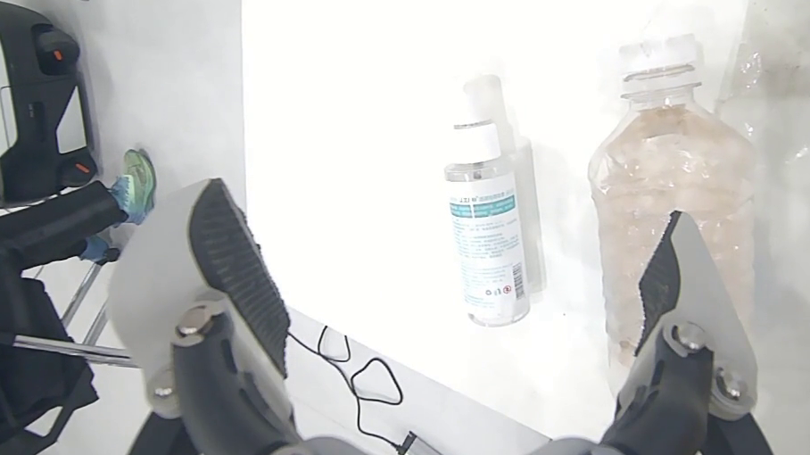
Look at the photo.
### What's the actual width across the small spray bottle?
3.6 centimetres

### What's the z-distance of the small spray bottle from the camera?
22.9 centimetres

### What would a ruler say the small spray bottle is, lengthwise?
13.3 centimetres

